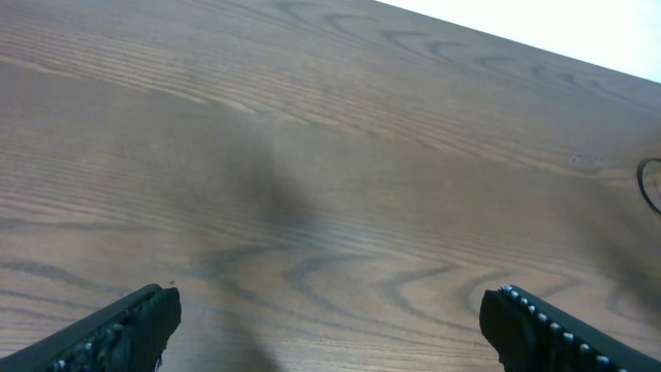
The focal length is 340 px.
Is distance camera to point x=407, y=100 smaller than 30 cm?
No
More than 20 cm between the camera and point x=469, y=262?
Yes
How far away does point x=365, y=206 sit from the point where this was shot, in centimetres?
43.5
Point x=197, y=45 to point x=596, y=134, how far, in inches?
28.8
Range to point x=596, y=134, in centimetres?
64.2
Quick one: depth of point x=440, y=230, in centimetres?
44.7
